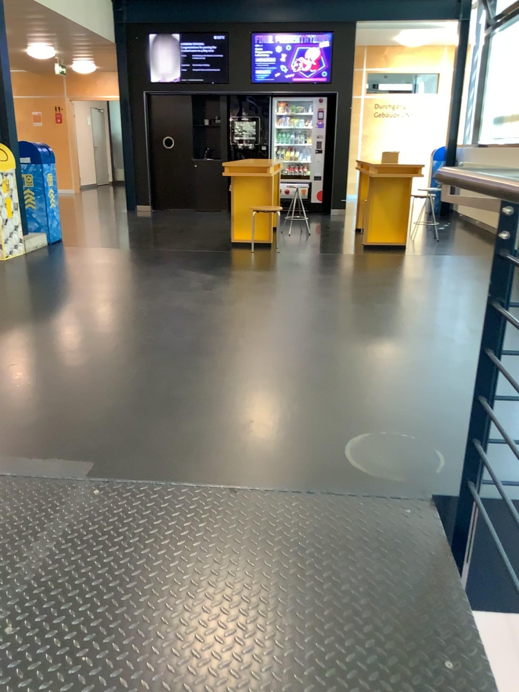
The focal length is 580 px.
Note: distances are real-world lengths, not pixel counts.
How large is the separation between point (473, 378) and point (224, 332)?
1.97 metres

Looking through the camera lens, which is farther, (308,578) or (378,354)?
(378,354)

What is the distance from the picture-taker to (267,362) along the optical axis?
116 inches

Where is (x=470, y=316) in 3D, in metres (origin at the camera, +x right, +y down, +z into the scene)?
(1.36, -0.14, 3.69)

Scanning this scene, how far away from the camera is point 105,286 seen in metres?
4.47

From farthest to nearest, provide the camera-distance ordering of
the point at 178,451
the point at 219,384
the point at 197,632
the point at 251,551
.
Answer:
the point at 219,384 > the point at 178,451 > the point at 251,551 > the point at 197,632

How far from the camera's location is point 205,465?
2.00 meters

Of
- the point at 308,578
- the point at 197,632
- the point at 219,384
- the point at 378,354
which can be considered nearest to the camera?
the point at 197,632

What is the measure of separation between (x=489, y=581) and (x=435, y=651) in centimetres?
78

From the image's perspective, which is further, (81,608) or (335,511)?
(335,511)

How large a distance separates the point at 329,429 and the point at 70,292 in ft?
9.07

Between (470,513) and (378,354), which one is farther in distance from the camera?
(378,354)

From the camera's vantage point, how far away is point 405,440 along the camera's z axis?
2.18 metres

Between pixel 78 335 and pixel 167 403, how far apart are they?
44.6 inches

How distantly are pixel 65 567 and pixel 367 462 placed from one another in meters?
1.05

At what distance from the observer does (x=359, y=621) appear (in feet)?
4.37

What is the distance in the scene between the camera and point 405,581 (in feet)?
4.78

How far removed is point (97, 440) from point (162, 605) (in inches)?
35.3

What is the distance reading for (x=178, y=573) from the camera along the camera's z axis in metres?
1.48

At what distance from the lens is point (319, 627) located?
51.9 inches

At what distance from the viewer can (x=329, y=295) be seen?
169 inches

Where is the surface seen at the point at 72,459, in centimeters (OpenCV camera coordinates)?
(-65, 43, 202)

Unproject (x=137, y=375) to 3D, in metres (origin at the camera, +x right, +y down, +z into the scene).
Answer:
(-0.58, 0.18, 2.76)
